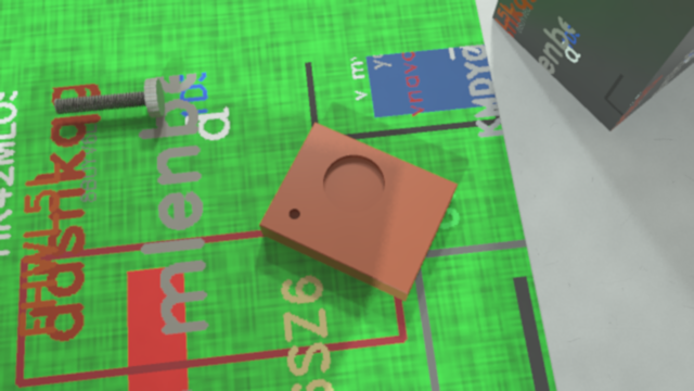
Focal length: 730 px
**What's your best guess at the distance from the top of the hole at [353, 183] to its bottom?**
~0.003 m.

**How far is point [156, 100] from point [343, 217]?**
~0.108 m.

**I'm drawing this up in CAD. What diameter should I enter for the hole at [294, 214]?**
~0.005 m.

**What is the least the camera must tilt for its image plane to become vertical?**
~70 degrees.

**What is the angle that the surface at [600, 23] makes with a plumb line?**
~0 degrees.

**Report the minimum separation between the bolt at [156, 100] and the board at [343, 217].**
~0.071 m.

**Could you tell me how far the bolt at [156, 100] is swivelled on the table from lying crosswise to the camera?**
~6 degrees.

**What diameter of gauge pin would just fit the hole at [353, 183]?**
~0.029 m.

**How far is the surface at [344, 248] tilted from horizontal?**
~0 degrees.

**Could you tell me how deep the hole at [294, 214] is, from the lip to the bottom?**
~0.004 m.

